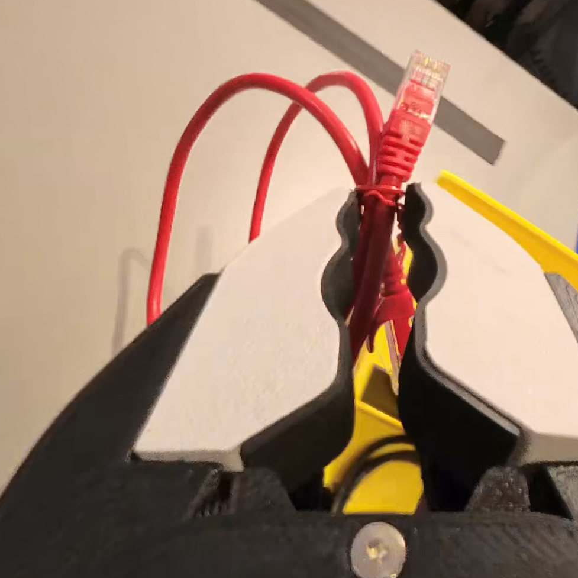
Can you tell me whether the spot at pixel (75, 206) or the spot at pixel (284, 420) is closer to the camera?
the spot at pixel (284, 420)
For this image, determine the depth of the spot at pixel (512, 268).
8.9 cm
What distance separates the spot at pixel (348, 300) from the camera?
10.9 cm
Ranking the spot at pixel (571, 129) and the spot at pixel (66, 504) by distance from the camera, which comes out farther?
the spot at pixel (571, 129)
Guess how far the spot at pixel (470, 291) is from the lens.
8.6 cm
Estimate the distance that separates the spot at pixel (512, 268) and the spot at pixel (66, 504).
7.9 cm
